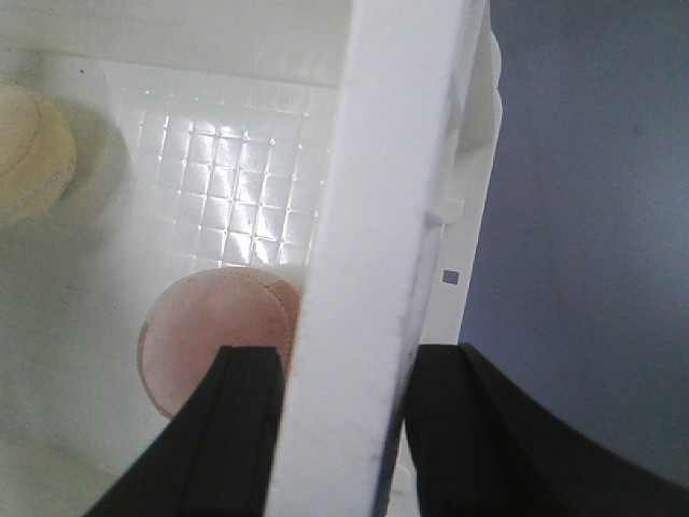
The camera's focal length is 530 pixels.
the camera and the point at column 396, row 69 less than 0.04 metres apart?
No

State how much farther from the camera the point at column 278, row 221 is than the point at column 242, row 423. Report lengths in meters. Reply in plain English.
0.248 metres more distance.

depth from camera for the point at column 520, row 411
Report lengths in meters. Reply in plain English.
About 0.084 metres from the camera.

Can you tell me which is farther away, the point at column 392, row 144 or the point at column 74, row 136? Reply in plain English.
The farther one is the point at column 74, row 136.

